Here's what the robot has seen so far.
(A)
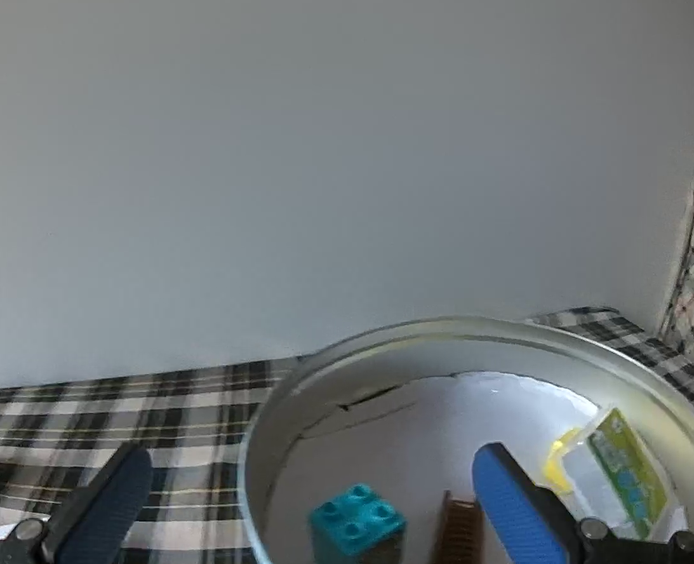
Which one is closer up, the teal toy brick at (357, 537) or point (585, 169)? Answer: teal toy brick at (357, 537)
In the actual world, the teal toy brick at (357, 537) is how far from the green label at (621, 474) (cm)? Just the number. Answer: 13.9
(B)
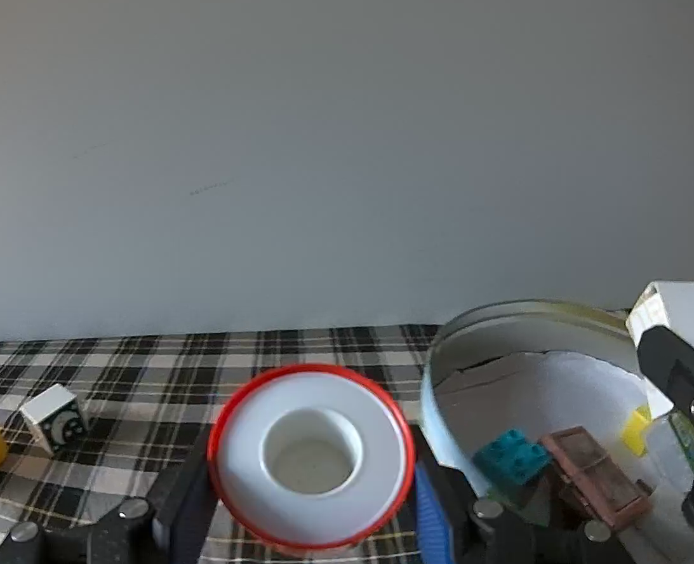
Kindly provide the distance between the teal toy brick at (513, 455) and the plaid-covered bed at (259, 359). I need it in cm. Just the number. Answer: 22.3
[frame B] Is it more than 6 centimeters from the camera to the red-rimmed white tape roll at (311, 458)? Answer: Yes.
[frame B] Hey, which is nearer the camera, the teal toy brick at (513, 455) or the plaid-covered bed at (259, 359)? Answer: teal toy brick
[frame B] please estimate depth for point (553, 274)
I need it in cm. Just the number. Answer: 40.6
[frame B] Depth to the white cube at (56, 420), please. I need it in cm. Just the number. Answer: 19.3
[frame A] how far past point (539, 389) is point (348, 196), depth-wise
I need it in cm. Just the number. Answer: 6.5
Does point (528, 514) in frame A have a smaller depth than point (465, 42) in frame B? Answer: Yes.
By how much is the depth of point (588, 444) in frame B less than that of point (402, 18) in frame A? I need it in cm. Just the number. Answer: 11.7
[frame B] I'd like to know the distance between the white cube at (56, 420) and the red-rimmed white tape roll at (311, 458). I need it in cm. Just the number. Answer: 21.2
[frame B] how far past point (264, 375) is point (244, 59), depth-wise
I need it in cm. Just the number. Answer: 17.8
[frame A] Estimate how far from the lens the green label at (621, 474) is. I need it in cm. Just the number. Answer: 14.3
